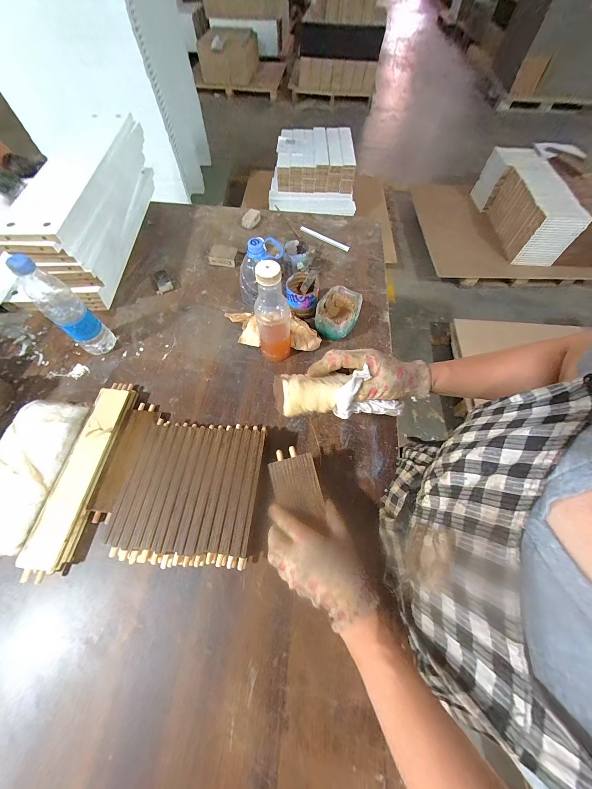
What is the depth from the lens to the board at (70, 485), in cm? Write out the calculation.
Edge pixels: (131, 389), (35, 581)
Actual size across the line of sight ≈ 35.6 cm
Apparent size = √((131 − 35)² + (581 − 389)²) = 215 px
Focal length ≈ 270 px
Depth = focal length × actual size ÷ apparent size = 270 × 35.6 ÷ 215 = 44.7 cm
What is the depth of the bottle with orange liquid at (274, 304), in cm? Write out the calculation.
Edge pixels: (262, 260), (280, 361)
Actual size across the line of sight ≈ 19.2 cm
Apparent size = √((280 − 262)² + (361 − 260)²) = 103 px
Depth = focal length × actual size ÷ apparent size = 270 × 19.2 ÷ 103 = 50.3 cm
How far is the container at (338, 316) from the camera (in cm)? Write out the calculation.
Edge pixels: (338, 285), (338, 340)
Actual size across the line of sight ≈ 12.2 cm
Apparent size = 340 − 285 = 55 px
Depth = focal length × actual size ÷ apparent size = 270 × 12.2 ÷ 55 = 59.9 cm
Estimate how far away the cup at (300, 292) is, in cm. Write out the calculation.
Edge pixels: (303, 272), (303, 318)
Actual size across the line of sight ≈ 10.7 cm
Apparent size = 318 − 272 = 46 px
Depth = focal length × actual size ÷ apparent size = 270 × 10.7 ÷ 46 = 62.8 cm
